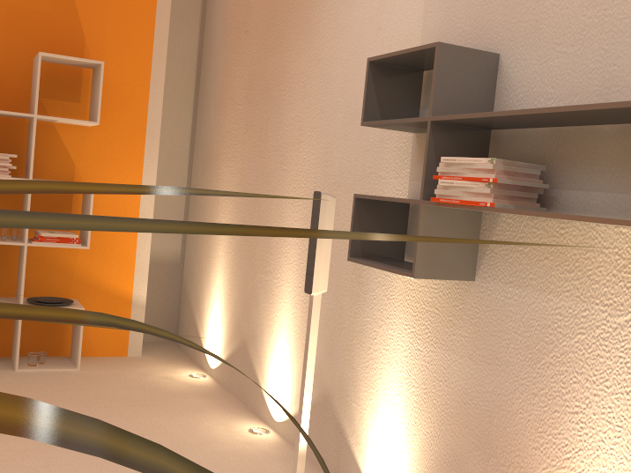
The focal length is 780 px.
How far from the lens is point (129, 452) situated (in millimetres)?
288

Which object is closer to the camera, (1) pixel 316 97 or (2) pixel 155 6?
(1) pixel 316 97

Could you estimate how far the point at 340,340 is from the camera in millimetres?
3611

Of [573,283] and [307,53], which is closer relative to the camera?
[573,283]

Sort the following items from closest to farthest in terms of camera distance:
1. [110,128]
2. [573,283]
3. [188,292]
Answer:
1. [573,283]
2. [110,128]
3. [188,292]

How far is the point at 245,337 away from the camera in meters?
4.73

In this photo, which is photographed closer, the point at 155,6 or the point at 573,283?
the point at 573,283

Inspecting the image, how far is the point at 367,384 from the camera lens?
11.0 feet

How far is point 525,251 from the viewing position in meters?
2.50

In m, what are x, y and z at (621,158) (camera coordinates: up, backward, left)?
(0.21, -2.17, -0.85)

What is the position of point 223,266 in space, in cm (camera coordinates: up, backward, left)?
(-20, -518, 61)

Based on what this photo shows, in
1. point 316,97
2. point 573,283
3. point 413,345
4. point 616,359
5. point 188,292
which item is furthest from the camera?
point 188,292

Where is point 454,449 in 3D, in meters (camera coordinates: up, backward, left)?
(-0.76, -2.78, -0.49)

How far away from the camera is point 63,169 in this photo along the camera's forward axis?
5297mm

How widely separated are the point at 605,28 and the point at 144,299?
4089 millimetres

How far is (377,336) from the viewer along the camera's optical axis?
10.9 ft

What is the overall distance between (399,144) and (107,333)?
10.2 feet

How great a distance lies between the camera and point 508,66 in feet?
8.66

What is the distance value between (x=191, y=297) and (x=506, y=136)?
3.62 meters

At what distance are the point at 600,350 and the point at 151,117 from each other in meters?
4.03

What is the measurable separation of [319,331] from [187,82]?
3.01 metres

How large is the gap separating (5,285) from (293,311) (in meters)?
2.25

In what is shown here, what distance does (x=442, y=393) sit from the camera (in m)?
2.86
